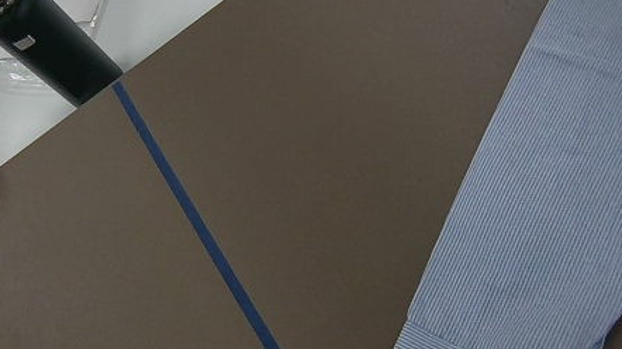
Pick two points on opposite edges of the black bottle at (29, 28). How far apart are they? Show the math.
Actual span ≈ 6.7 cm
Endpoints: (7, 51), (55, 3)
Apparent span = √((55 - 7)² + (51 - 3)²) = 68 px
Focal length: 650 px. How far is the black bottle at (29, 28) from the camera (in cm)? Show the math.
Distance = focal length × actual span / apparent span = 650 × 6.7 / 68 = 64.0 cm
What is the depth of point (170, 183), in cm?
59.1
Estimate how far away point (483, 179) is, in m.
0.499
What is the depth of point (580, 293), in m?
0.447
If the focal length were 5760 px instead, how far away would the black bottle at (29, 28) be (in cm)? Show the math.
Distance = focal length × actual span / apparent span = 5760 × 6.7 / 68 = 567.5 cm
